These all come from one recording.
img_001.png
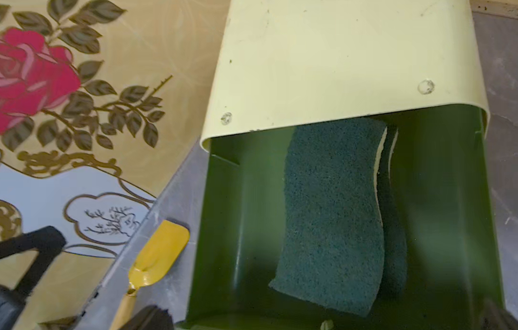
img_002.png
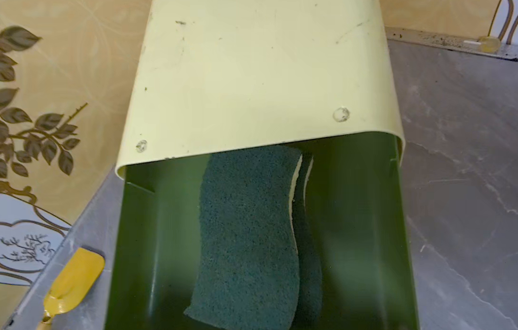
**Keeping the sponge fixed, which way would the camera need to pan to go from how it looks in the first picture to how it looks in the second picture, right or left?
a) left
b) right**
b

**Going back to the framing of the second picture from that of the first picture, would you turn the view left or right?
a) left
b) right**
b

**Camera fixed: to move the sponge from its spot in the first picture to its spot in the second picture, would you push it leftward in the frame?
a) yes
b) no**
a

